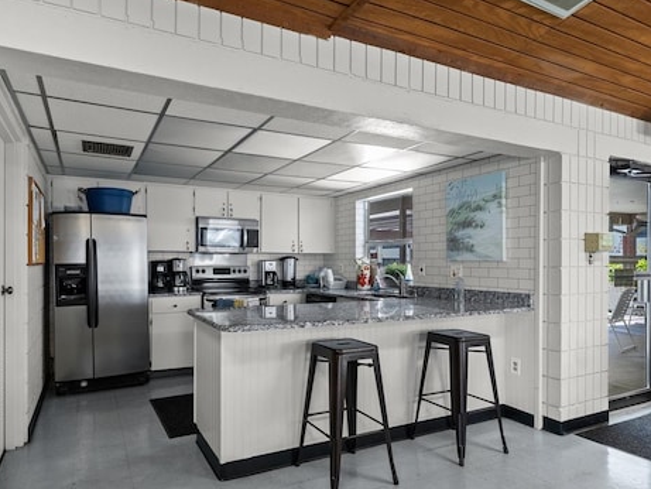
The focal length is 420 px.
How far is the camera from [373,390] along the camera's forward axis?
2.99m

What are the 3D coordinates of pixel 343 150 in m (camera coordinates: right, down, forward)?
(0.14, -0.80, 3.63)

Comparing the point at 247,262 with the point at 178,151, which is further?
the point at 247,262

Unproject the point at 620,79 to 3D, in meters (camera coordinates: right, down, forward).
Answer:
(1.90, -1.07, 2.96)

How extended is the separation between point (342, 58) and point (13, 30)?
1.47 metres

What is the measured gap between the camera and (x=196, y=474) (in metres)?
2.43

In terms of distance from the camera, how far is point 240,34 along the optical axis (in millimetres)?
1926

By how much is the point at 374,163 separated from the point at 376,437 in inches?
95.6

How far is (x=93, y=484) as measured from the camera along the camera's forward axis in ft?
7.34

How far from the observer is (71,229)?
375 cm

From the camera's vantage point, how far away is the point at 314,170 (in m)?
4.37

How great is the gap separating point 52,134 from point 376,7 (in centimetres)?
250

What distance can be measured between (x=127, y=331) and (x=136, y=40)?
3170 millimetres

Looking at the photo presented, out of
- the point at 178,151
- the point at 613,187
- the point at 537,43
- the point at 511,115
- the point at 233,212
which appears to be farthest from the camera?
the point at 233,212

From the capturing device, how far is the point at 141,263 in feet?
13.5

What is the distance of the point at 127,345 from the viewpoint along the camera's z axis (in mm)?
4022

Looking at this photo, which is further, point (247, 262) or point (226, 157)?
point (247, 262)

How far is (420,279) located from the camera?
15.2 ft

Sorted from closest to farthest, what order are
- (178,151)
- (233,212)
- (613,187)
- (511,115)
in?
1. (511,115)
2. (178,151)
3. (613,187)
4. (233,212)

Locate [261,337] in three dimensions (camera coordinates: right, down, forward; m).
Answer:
(-0.40, 0.58, 2.55)

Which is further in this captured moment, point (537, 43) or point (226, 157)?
point (226, 157)

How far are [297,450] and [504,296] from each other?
215 centimetres

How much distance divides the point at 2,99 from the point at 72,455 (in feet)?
7.30
